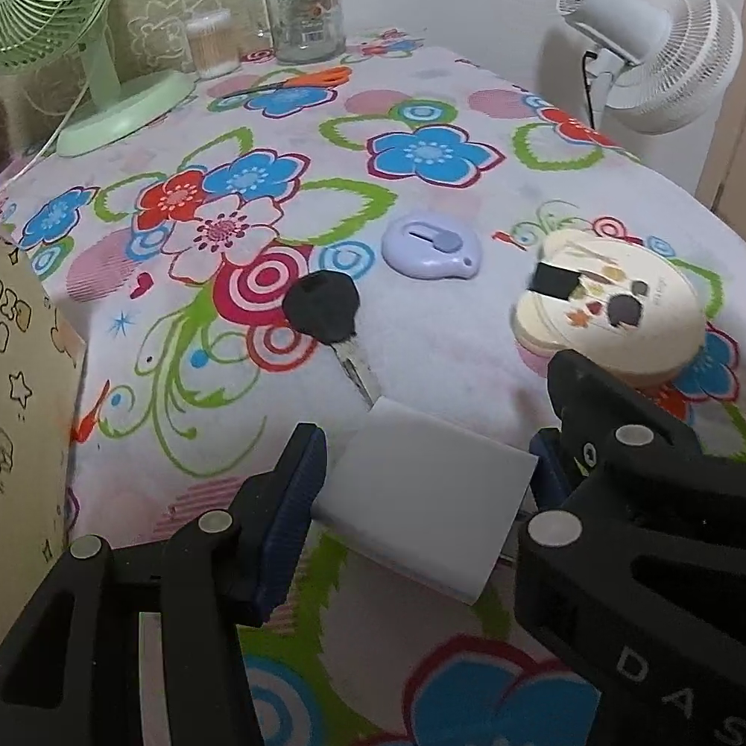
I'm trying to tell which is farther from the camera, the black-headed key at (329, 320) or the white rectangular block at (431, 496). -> the black-headed key
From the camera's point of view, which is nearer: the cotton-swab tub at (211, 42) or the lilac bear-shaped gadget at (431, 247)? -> the lilac bear-shaped gadget
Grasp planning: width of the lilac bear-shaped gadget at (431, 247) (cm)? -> about 4.3 centimeters
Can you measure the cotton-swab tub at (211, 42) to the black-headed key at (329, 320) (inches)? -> about 17.2 inches
